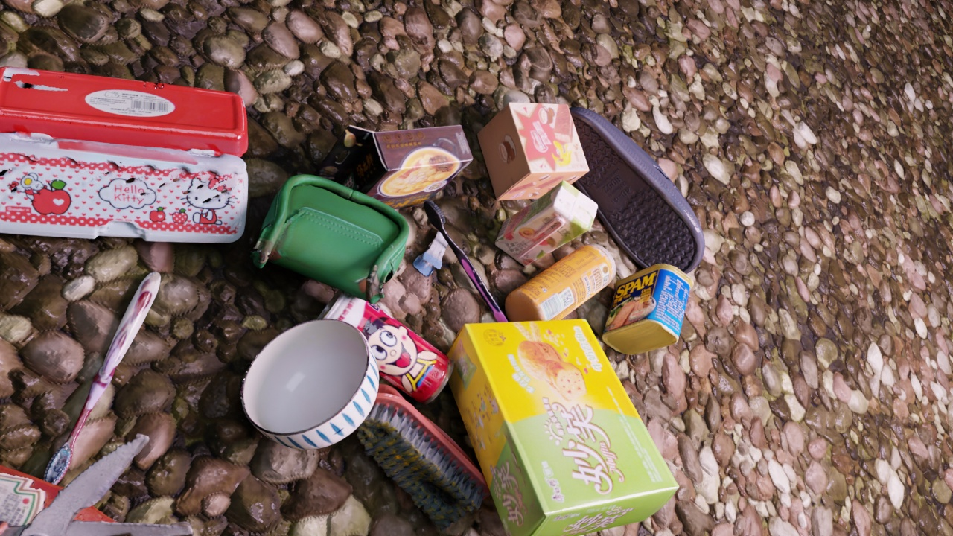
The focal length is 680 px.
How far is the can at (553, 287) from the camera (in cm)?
80.1
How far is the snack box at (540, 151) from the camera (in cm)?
83.8
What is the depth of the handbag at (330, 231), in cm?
63.2
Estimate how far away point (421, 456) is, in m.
0.615
